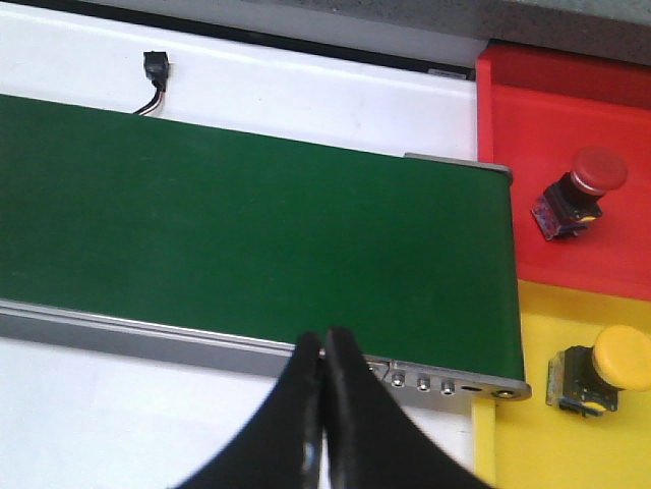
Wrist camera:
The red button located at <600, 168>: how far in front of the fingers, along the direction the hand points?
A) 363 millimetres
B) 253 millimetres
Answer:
B
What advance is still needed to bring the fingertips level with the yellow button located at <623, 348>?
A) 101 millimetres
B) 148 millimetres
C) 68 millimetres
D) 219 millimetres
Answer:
B
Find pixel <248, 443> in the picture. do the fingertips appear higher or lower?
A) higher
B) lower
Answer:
A
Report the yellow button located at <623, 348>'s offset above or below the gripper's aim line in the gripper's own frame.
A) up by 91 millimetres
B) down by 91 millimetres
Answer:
B
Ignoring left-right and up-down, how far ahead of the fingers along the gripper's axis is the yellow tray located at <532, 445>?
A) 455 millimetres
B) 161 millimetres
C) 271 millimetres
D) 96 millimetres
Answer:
B
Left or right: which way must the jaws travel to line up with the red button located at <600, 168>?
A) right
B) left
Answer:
A
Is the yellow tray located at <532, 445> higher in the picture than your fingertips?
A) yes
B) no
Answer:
B
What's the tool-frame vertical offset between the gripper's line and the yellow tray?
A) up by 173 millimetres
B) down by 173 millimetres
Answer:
B
